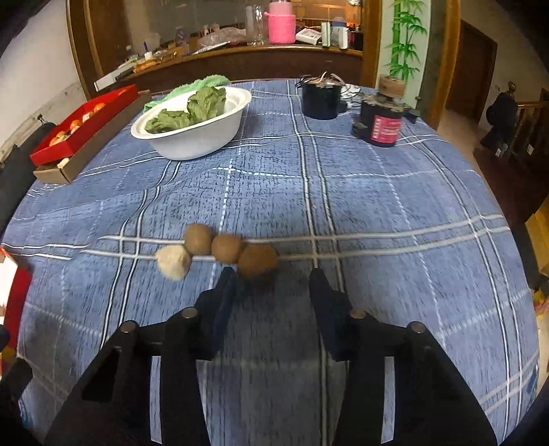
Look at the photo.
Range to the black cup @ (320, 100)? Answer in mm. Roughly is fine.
252 mm
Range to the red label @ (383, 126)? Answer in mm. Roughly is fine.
208 mm
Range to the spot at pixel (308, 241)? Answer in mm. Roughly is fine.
150 mm
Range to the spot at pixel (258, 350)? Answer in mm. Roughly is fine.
105 mm
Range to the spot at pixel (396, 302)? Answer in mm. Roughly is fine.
115 mm
